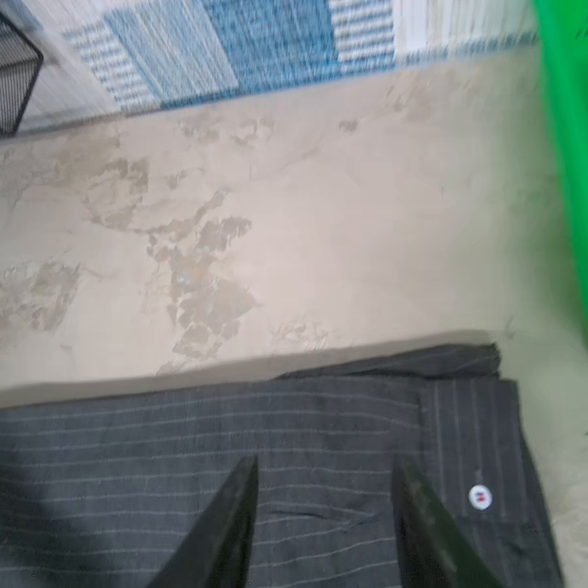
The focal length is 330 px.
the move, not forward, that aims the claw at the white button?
right 9.5 cm and down 10.4 cm
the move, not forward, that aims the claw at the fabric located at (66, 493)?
left 19.0 cm and down 14.9 cm
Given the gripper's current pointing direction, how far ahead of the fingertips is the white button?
6.0 cm
